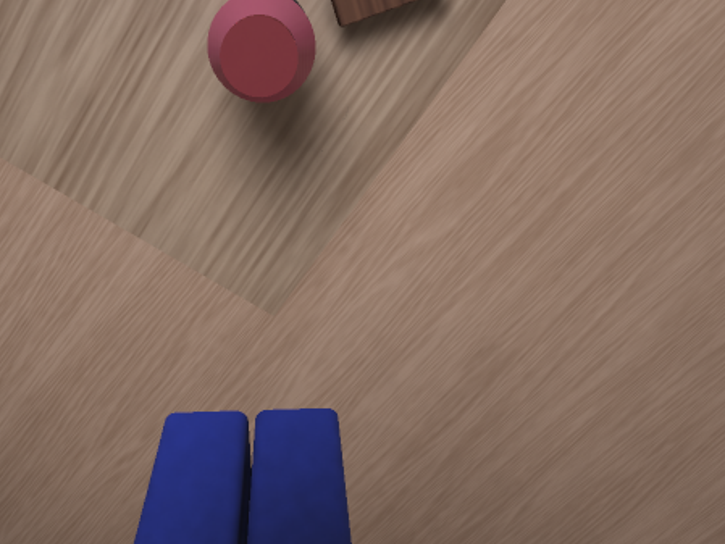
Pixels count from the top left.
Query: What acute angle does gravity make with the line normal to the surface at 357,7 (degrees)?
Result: About 0°.
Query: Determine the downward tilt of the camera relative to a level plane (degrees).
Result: About 65°.
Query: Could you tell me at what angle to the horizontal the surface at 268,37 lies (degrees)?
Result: About 0°.
